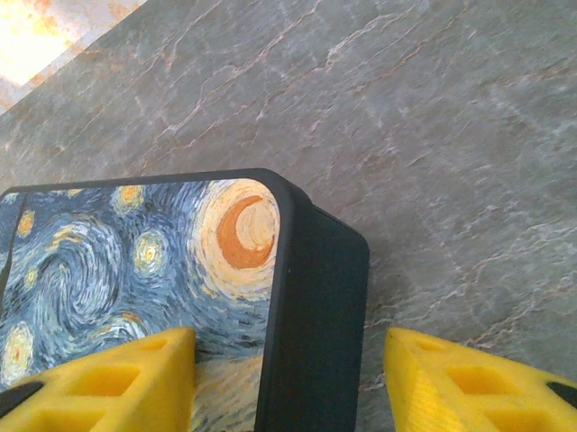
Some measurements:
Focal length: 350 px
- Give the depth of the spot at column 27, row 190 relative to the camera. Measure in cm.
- Roughly 15.9 cm from the viewpoint.
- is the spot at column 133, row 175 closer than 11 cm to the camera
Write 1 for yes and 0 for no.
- 0
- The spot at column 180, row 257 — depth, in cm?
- 10.4 cm.
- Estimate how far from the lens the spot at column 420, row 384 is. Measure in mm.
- It's roughly 70 mm from the lens.
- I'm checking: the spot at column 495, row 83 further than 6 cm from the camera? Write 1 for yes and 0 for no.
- 1
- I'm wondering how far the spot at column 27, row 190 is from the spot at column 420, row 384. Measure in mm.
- I'd say 177 mm.
